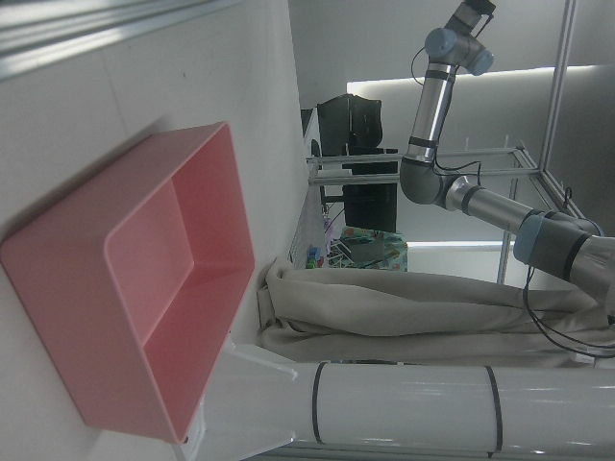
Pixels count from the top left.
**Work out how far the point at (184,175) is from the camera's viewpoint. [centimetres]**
56.1 centimetres

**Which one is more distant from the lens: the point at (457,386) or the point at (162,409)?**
The point at (457,386)

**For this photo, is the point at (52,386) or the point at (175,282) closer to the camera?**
The point at (52,386)

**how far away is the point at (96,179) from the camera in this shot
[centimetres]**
38.9 centimetres

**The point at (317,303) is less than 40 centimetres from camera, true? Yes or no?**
No

